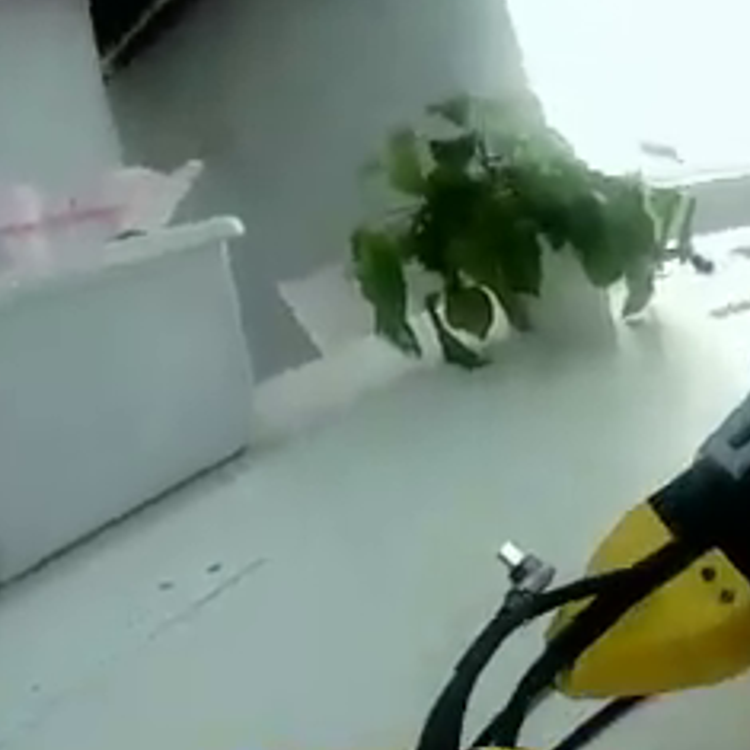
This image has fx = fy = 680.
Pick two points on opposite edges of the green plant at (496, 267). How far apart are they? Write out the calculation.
Physical span ≈ 29.3 cm
Opposite edges: (445, 359), (567, 142)
Span in pixels = sqrt((567 - 445)^2 + (359 - 142)^2) = 249 px
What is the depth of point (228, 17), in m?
2.832
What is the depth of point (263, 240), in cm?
318.6
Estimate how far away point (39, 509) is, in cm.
50.2
